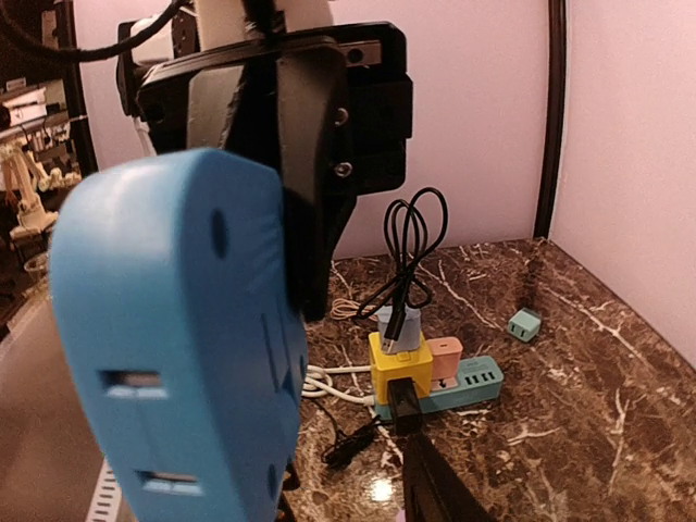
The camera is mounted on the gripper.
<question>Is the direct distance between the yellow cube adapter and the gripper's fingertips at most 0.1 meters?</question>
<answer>No</answer>
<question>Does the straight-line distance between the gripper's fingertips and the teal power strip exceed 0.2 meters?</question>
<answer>Yes</answer>
